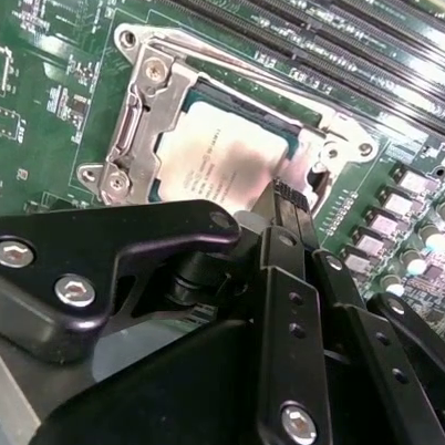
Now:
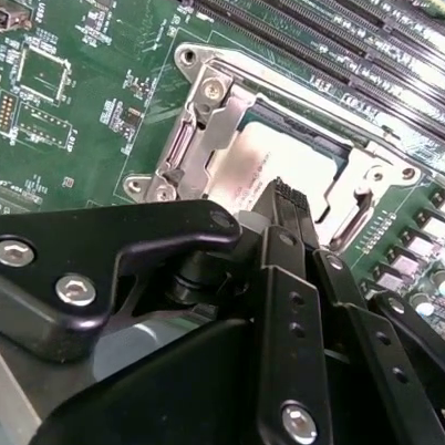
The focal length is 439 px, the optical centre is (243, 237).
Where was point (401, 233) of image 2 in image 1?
[364, 212]
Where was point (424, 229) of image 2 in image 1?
[386, 207]
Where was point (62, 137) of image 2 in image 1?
[11, 128]
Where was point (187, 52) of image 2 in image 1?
[127, 33]
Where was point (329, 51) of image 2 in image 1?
[271, 25]
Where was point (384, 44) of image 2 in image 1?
[327, 15]
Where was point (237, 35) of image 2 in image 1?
[175, 13]
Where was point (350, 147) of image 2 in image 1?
[301, 124]
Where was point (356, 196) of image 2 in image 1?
[313, 175]
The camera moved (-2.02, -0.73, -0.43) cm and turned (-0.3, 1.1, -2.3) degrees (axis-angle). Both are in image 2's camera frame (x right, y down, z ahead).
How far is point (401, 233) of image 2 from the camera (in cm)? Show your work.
Match in image 1: (364, 212)
Lens distortion: small
With the camera's turn undone = (364, 212) rotated by (0.3, -1.1, 2.3) degrees = (356, 215)
Shift in x = 356 - 401 = -45 px
Pixels from centre = 356 - 243 = 113 px
Depth = (focal length · move right - pixels from centre · move ahead) / shift = (439 · (-2.02) - 113 · (-0.43)) / (-45) = (-886.78 - (-48.59)) / (-45) = -838.19 / (-45) = 18.6 cm
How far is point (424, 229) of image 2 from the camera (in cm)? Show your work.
Match in image 1: (386, 207)
Lens distortion: small
With the camera's turn undone = (386, 207) rotated by (0.3, -1.1, 2.3) degrees = (378, 210)
Shift in x = 378 - 424 = -46 px
Pixels from centre = 378 - 243 = 135 px
Depth = (focal length · move right - pixels from centre · move ahead) / shift = (439 · (-2.02) - 135 · (-0.43)) / (-46) = (-886.78 - (-58.05)) / (-46) = -828.73 / (-46) = 18.0 cm
